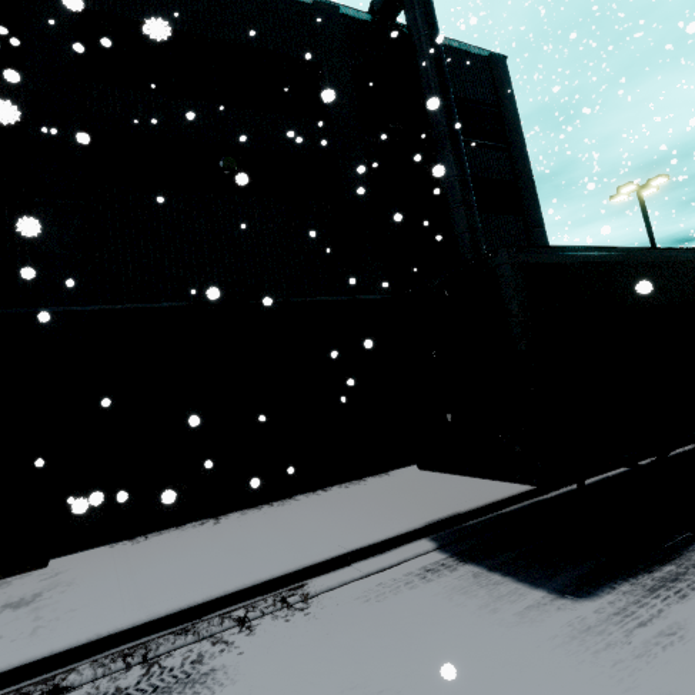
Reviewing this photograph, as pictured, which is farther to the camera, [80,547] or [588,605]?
[80,547]

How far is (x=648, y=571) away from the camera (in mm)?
5705

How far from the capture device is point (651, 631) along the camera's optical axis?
4.53 meters

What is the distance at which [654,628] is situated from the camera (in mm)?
4572

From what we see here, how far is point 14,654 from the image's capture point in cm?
501

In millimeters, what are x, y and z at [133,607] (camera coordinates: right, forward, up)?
(-2781, 5945, -3329)

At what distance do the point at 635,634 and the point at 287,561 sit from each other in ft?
13.8

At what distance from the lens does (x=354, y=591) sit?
619 cm

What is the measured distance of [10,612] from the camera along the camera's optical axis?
6.30 m

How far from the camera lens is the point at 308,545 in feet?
24.3

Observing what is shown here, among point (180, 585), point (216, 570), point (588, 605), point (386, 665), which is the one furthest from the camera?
point (216, 570)

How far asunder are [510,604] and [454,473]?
1747 millimetres

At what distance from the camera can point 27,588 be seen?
719 cm

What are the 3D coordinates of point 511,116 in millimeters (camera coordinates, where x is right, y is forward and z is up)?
(6517, 18191, 9315)

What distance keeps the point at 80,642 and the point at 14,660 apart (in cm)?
62

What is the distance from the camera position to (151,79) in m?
11.4

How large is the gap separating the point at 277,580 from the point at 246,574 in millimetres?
474

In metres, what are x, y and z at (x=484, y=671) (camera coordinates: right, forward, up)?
(1.17, 4.23, -2.81)

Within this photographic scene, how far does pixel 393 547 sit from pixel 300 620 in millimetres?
2139

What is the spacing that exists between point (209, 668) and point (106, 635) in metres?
1.41

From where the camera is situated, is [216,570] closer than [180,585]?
No

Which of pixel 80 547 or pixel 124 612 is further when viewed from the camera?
pixel 80 547

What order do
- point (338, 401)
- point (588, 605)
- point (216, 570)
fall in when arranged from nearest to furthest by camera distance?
point (588, 605) → point (216, 570) → point (338, 401)
